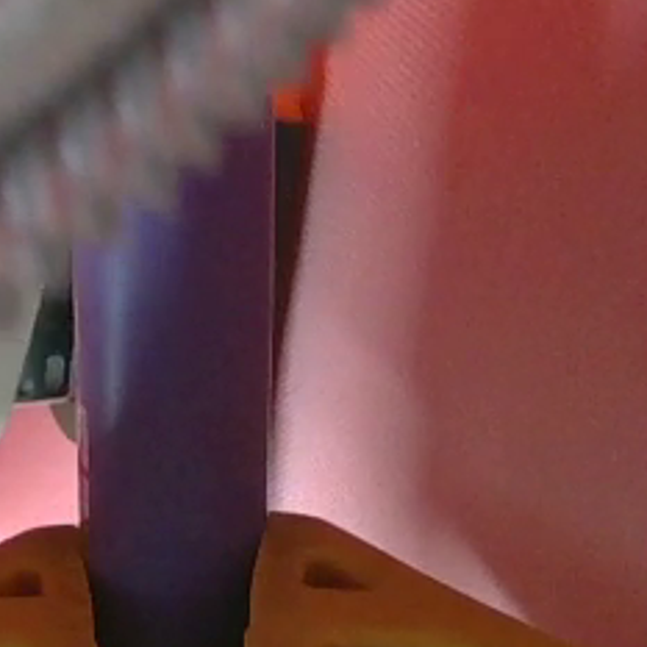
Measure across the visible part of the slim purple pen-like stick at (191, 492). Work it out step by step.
True span ≈ 1.3 cm
Edge pixels: (87, 491), (265, 493)
Span in the image = √((265 - 87)² + (493 - 491)²) = 178 px
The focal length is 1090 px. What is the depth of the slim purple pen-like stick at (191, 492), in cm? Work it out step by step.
Depth = focal length × true span / span in the image = 1090 × 1.3 / 178 = 8.0 cm
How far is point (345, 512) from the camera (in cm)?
11.7
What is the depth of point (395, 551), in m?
0.110
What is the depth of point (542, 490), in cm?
9.6
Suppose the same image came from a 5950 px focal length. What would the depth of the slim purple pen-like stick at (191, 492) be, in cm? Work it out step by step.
Depth = focal length × true span / span in the image = 5950 × 1.3 / 178 = 43.5 cm
